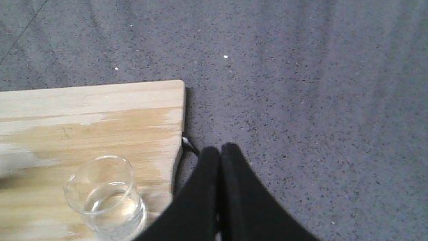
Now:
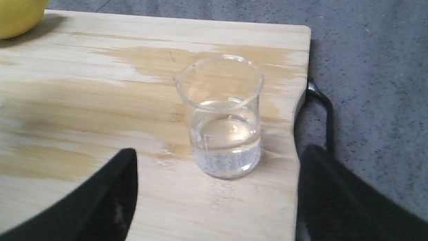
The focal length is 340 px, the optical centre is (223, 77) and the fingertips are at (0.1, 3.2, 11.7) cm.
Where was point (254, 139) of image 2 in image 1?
[138, 211]
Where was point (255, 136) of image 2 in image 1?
[138, 208]
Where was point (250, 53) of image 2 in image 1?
[135, 117]
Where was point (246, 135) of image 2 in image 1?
[133, 208]
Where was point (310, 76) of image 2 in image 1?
[187, 128]
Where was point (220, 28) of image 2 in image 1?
[107, 93]
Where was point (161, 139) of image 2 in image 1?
[65, 222]
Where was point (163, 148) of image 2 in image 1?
[68, 230]
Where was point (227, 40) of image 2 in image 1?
[115, 105]
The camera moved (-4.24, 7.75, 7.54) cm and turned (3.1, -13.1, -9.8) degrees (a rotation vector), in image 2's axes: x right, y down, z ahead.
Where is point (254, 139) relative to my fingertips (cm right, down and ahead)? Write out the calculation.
Same point in image 1: (138, 211)
Lens distortion: small
With the camera's turn undone = (138, 211) rotated by (-3.1, 13.1, 9.8) degrees = (194, 217)
Shift in y = 217 - 139 = 78 px
Pixels from centre = 217 - 77 = 140 px
Depth = (focal length * move down - pixels from centre * move ahead) / shift = (340 * 7.75 - 140 * 7.54) / 78 = (2635 - 1055.6) / 78 = 1579.4 / 78 = 20.2 cm
Right of the camera = (x - centre x) * depth / focal length = (254 - 223) * 20.2 / 340 = 1.8 cm
Down from the camera = (y - centre y) * depth / focal length = (139 - 77) * 20.2 / 340 = 3.7 cm
From the fingertips = (right, down, depth) - fingertips = (1.8, 3.7, 20.2) - (0.1, 3.2, 11.7) = (1.7, 0.5, 8.5) cm
Would the fingertips close on that exact spot? no
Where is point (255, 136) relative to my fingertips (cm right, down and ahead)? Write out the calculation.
Same point in image 1: (138, 208)
Lens distortion: small
With the camera's turn undone = (138, 208) rotated by (-3.1, 13.1, 9.8) degrees = (194, 214)
Shift in y = 214 - 136 = 78 px
Pixels from centre = 214 - 77 = 137 px
Depth = (focal length * move down - pixels from centre * move ahead) / shift = (340 * 7.75 - 137 * 7.54) / 78 = (2635 - 1032.98) / 78 = 1602.02 / 78 = 20.5 cm
Right of the camera = (x - centre x) * depth / focal length = (255 - 223) * 20.5 / 340 = 1.9 cm
Down from the camera = (y - centre y) * depth / focal length = (136 - 77) * 20.5 / 340 = 3.6 cm
From the fingertips = (right, down, depth) - fingertips = (1.9, 3.6, 20.5) - (0.1, 3.2, 11.7) = (1.8, 0.4, 8.8) cm
Would the fingertips close on that exact spot? no
